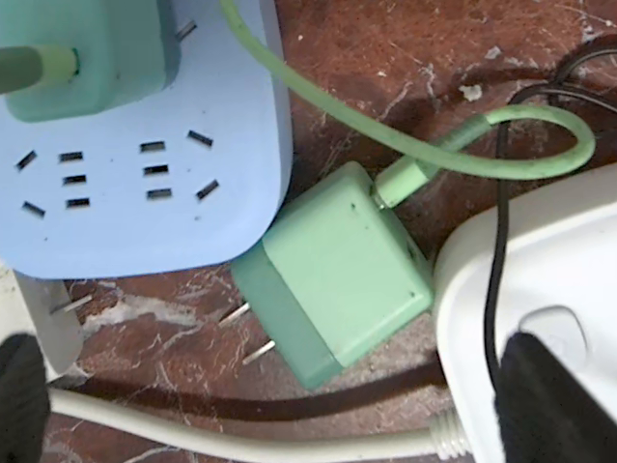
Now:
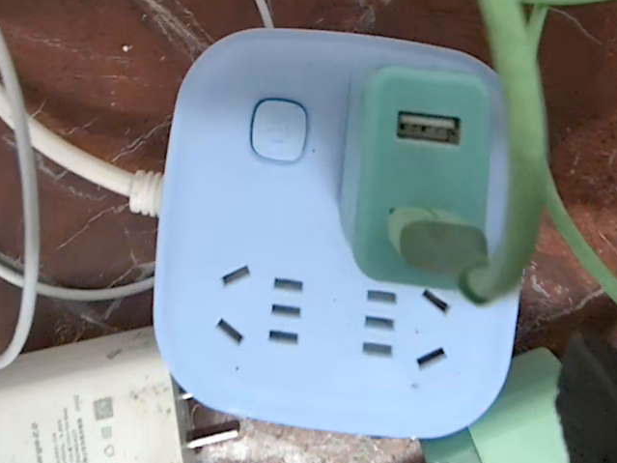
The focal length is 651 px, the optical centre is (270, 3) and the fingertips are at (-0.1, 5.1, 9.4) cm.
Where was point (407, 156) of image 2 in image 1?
[26, 6]
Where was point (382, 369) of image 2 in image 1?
[167, 210]
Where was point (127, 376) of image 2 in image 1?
out of view
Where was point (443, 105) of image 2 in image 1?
out of view
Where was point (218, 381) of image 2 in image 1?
[34, 254]
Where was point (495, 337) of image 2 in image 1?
[262, 158]
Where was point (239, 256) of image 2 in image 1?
[25, 143]
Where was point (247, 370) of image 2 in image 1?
[55, 239]
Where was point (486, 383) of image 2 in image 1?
[265, 201]
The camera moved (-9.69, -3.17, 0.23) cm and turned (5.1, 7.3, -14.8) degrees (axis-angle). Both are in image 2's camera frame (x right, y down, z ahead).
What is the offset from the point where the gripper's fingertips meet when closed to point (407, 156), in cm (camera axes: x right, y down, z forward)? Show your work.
Same point in image 1: (26, 6)
Lens distortion: small
With the camera's turn undone = (26, 6) rotated by (-5.1, -7.3, 14.8) degrees = (-73, -12)
Disparity in x = -73 - 407 = -480 px
Pixels from centre = -73 - 270 = -343 px
Depth = (focal length * move right - pixels from centre * move ahead) / disparity = (651 * (-9.69) - (-343) * 0.23) / (-480) = (-6308.19 - (-78.89)) / (-480) = -6229.3 / (-480) = 13.0 cm
Right of the camera: about 2.7 cm
Down from the camera: about 2.9 cm
From the fingertips = (right, down, depth) - fingertips = (2.7, 2.9, 13.0) - (-0.1, 5.1, 9.4) = (2.8, -2.2, 3.6) cm
If I closed now, would that point be between the fingertips? no
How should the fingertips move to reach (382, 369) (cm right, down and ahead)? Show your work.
Same point in image 1: (167, 210)
Lens distortion: small
With the camera's turn undone = (167, 210) rotated by (-5.1, -7.3, 14.8) degrees = (14, 237)
Disparity in x = 14 - 382 = -368 px
Pixels from centre = 14 - 270 = -256 px
Depth = (focal length * move right - pixels from centre * move ahead) / disparity = (651 * (-9.69) - (-256) * 0.23) / (-368) = (-6308.19 - (-58.88)) / (-368) = -6249.31 / (-368) = 17.0 cm
Right of the camera: about 2.9 cm
Down from the camera: about 9.0 cm
From the fingertips = (right, down, depth) - fingertips = (2.9, 9.0, 17.0) - (-0.1, 5.1, 9.4) = (3.0, 3.9, 7.6) cm
If I closed now, would that point be between the fingertips? no
